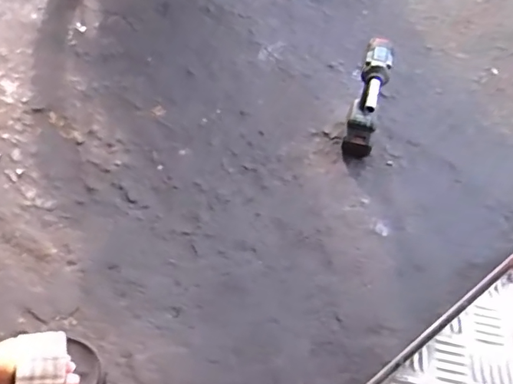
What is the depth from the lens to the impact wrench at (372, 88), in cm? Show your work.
Edge pixels: (383, 38), (353, 157)
True span across the view ≈ 27.4 cm
Apparent span = √((383 − 353)² + (157 − 38)²) = 123 px
Focal length ≈ 450 px
Distance = focal length × true span / apparent span = 450 × 27.4 / 123 = 100.2 cm
